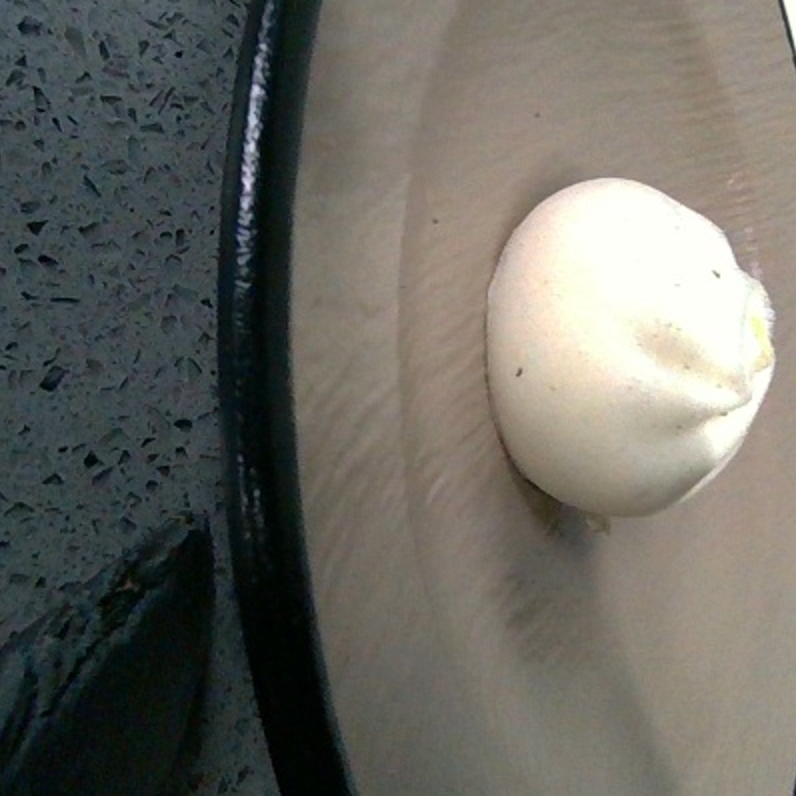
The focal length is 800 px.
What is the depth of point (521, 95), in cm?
13.9
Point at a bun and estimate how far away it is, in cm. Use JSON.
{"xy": [629, 341], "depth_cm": 11.2}
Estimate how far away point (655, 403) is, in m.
0.113
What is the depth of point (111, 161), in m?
0.102
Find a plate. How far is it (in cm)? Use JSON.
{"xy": [389, 371], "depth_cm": 8.2}
